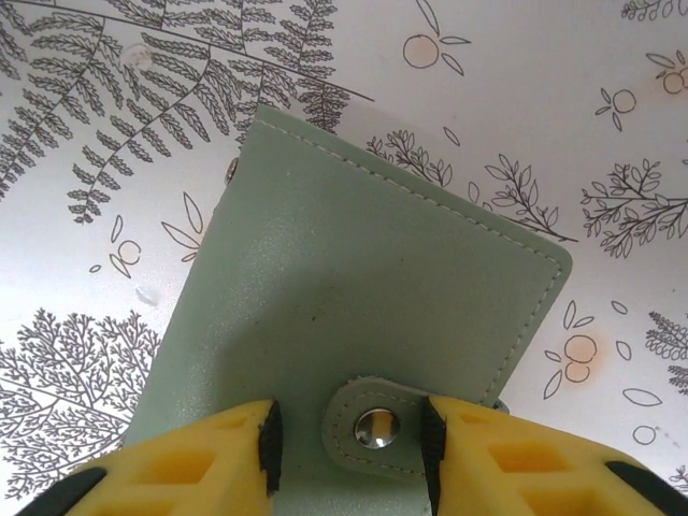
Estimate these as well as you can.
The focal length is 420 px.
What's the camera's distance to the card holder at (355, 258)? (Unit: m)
0.086
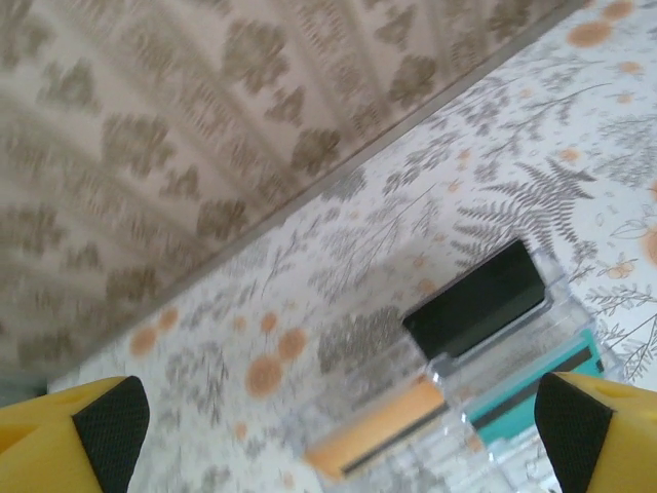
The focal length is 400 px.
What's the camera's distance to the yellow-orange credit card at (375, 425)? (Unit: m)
0.254
